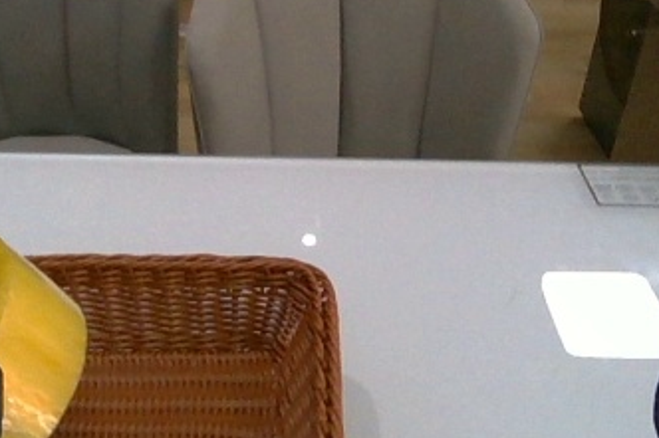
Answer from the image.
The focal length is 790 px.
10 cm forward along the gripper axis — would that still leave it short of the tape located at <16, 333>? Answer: yes
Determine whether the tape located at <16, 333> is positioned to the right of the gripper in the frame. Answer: no
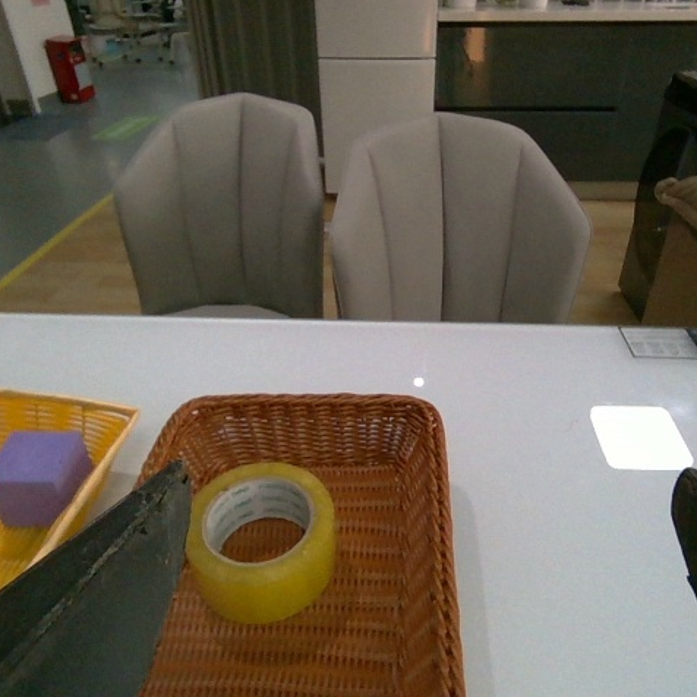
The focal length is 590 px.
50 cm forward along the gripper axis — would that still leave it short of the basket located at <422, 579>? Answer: no
